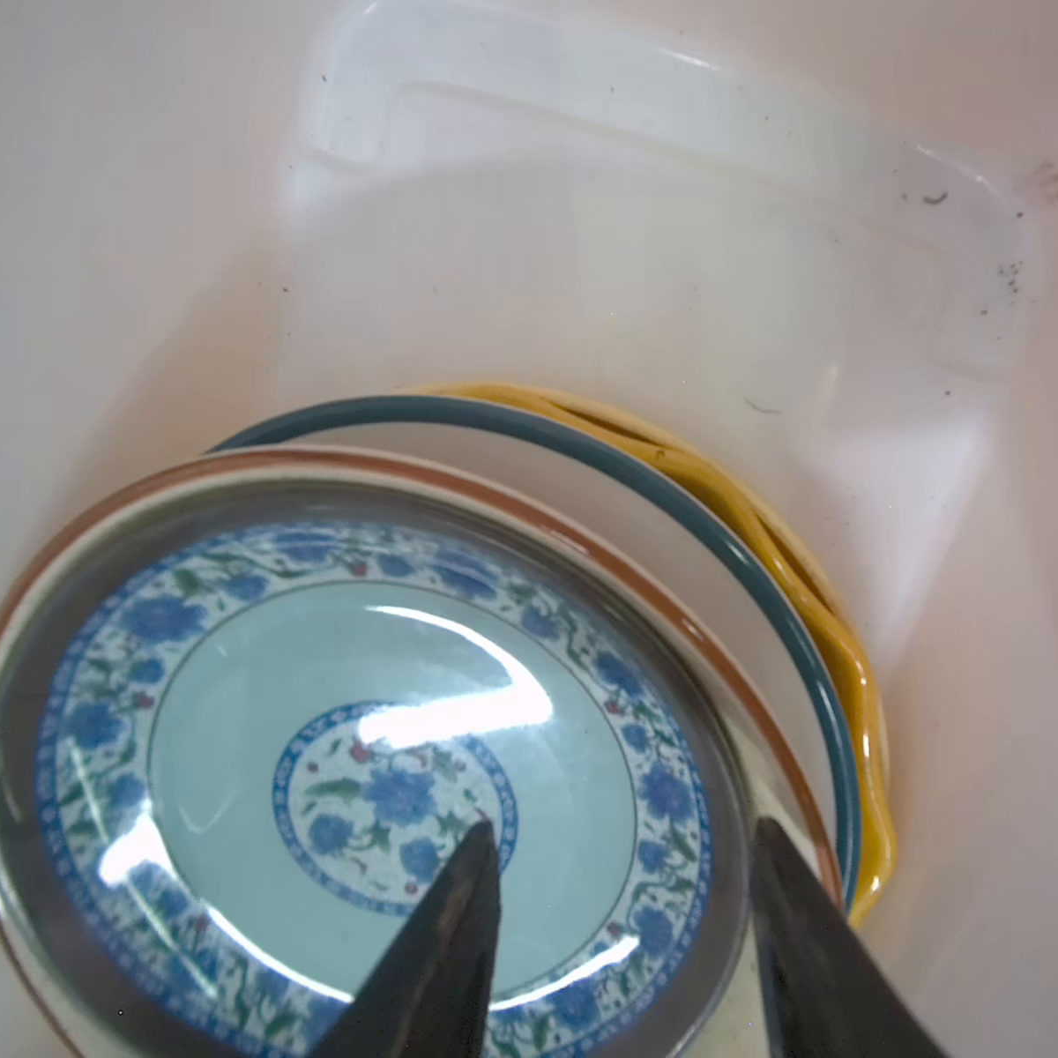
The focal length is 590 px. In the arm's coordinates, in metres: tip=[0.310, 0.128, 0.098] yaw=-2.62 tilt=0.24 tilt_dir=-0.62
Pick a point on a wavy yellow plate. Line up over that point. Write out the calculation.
Wavy yellow plate: at (850, 679)
Going straight down, the gripper lands at: (631, 767)
Error right in the picture ≈ 0.046 m
Error up in the picture ≈ 0.008 m
Picture right, in the arm's axes = (cos(yaw), sin(yaw)) = (cos(-2.62), sin(-2.62)) = (-0.867, -0.498)
Picture up, in the arm's axes = (-sin(yaw), cos(yaw)) = (0.498, -0.867)
Move = error right × picture right + error up × picture up = 0.046 × (-0.867, -0.498) + 0.008 × (0.498, -0.867) = (-0.036, -0.030) m
New position = tip + move = (0.310, 0.128) + (-0.036, -0.030) = (0.274, 0.098) m
Length of the move = √((-0.036)² + (-0.030)²) = 0.047 m
Lined up already (within 0.02 m)? 0.047 ≥ 0.02, so no
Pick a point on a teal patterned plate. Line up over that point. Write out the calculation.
Teal patterned plate: at (320, 732)
Going straight down, the gripper lands at: (631, 767)
Error right in the picture ≈ -0.067 m
Error up in the picture ≈ 0.000 m
Picture right, in the arm's axes = (cos(yaw), sin(yaw)) = (cos(-2.62), sin(-2.62)) = (-0.867, -0.498)
Picture up, in the arm's axes = (-sin(yaw), cos(yaw)) = (0.498, -0.867)
Move = error right × picture right + error up × picture up = -0.067 × (-0.867, -0.498) + 0.000 × (0.498, -0.867) = (0.058, 0.033) m
New position = tip + move = (0.310, 0.128) + (0.058, 0.033) = (0.368, 0.161) m
Length of the move = √(0.058² + 0.033²) = 0.067 m
Lined up already (within 0.02 m)? 0.067 ≥ 0.02, so no
